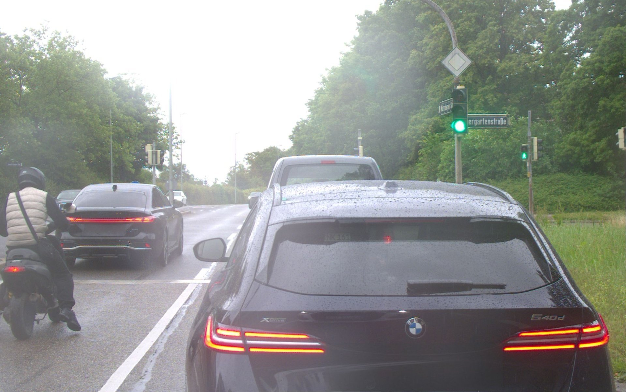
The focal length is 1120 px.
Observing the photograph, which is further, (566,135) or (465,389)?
(566,135)

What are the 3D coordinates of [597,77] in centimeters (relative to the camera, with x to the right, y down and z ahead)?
(1268, -504, 4948)

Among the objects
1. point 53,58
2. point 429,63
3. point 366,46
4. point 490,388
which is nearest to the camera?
point 490,388

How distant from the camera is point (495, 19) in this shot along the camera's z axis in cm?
5906

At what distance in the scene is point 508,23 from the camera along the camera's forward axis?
62.3m

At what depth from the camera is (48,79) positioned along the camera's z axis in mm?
79393

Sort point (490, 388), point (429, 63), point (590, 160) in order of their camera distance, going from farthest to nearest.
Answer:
point (429, 63) → point (590, 160) → point (490, 388)

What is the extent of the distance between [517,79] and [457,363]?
5586 cm

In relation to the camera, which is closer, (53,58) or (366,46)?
(366,46)

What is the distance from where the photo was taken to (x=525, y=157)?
1952 inches

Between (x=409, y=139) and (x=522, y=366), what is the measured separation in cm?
6203

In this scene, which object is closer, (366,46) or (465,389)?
(465,389)

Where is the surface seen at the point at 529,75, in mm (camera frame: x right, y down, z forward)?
(12556, -6613, 64110)

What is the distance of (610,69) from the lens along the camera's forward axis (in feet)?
159

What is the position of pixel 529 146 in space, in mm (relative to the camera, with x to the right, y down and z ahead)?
(9730, -2017, 49688)

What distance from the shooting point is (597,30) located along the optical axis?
167 feet

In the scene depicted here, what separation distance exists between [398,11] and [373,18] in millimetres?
4187

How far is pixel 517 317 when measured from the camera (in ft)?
13.9

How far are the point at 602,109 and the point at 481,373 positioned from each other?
47311mm

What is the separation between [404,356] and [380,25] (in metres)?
63.0

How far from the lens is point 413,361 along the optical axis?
429 cm

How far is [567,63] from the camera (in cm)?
5291

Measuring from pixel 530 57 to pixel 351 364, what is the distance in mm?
55214
